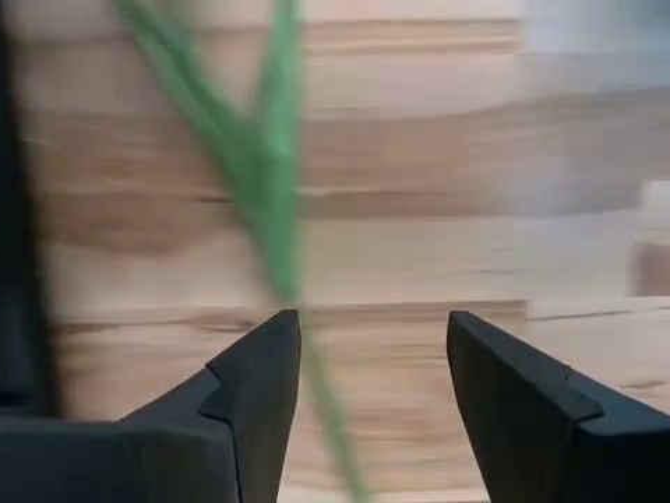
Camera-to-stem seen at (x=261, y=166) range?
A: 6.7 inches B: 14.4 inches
A
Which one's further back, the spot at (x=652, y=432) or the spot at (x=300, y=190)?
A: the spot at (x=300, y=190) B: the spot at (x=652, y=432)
A
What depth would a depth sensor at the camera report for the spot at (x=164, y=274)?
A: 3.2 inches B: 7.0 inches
B
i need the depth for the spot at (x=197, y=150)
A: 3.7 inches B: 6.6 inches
B
